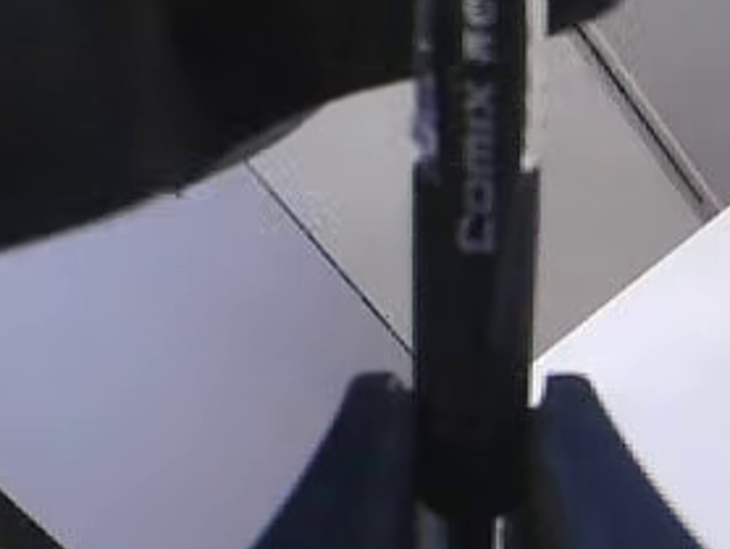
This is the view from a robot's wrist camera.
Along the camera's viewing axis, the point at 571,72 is 1.36 m out.
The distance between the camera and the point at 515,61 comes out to 0.09 m.
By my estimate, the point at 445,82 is 0.09 m from the camera.
